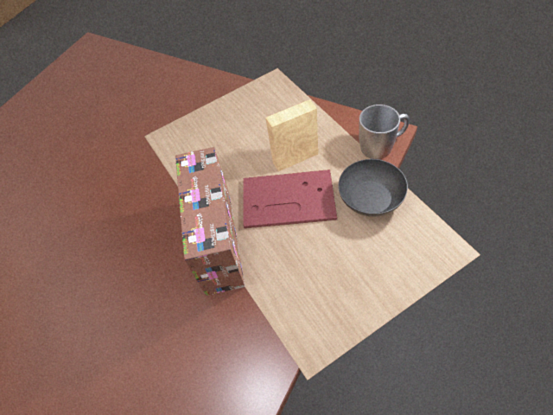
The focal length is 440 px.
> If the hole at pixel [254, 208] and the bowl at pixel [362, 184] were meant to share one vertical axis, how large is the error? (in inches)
8.8
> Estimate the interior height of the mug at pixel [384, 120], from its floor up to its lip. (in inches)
3.2
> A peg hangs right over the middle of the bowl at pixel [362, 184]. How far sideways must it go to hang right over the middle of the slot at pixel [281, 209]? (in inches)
6.8
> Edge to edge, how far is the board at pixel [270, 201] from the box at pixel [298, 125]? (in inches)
0.5
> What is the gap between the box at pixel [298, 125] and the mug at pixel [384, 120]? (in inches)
3.2
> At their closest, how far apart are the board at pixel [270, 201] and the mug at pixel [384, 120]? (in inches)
3.1
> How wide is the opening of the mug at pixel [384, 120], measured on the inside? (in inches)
2.9
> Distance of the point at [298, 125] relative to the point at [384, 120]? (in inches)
7.5
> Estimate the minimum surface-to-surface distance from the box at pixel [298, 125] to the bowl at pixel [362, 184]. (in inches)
3.6
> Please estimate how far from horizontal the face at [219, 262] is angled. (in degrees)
90
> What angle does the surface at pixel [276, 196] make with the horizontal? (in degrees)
0
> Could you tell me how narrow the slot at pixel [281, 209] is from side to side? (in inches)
1.0
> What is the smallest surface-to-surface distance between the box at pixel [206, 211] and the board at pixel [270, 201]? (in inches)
0.6
